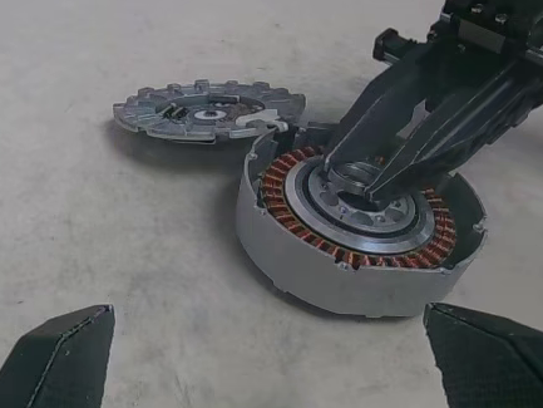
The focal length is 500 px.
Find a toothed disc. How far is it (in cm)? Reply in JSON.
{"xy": [203, 106], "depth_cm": 21.9}
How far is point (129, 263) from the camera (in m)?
0.17
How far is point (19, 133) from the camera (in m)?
0.21
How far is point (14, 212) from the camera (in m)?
0.17
